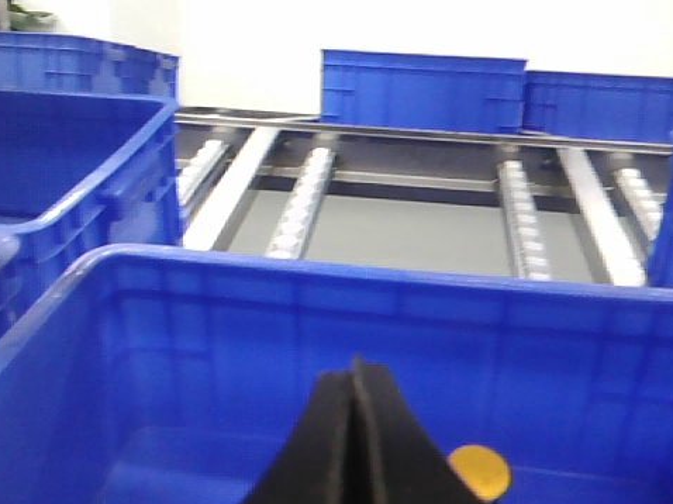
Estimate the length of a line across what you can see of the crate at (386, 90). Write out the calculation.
Real span ≈ 39.1 cm
Edges: (323, 86), (521, 97)
Span in the image = √((521 - 323)² + (97 - 86)²) = 198 px
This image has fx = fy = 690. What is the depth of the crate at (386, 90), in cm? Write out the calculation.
Distance = focal length × real span / span in the image = 690 × 39.1 / 198 = 136.3 cm
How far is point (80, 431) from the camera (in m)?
0.450
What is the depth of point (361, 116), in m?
1.387
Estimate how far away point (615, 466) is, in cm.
49.4
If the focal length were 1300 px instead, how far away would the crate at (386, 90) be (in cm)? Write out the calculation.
Distance = focal length × real span / span in the image = 1300 × 39.1 / 198 = 256.7 cm
